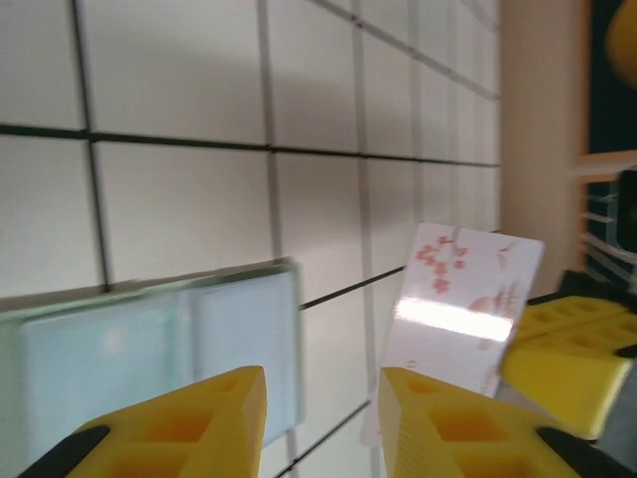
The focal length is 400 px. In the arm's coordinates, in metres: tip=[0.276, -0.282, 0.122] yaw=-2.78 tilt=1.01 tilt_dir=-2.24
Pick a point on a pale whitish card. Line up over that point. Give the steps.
Pale whitish card: at (468, 283)
Spot straight below the gripper: (110, 326)
Gap right in the picture ~ 0.061 m
Gap up in the picture ~ 0.019 m
Picture right, in the arm's axes = (cos(yaw), sin(yaw)) = (cos(-2.78), sin(-2.78)) = (-0.935, -0.354)
Picture up, in the arm's axes = (-sin(yaw), cos(yaw)) = (0.354, -0.935)
Move = gap right * picture right + gap up * picture up = 0.061 * (-0.935, -0.354) + 0.019 * (0.354, -0.935) = (-0.050, -0.039) m
Target = tip + move = (0.276, -0.282) + (-0.050, -0.039) = (0.226, -0.321) m
Length of the move = sqrt((-0.050)**2 + (-0.039)**2) = 0.063 m
Already lined up (within 0.02 m)? 0.063 >= 0.02, so no
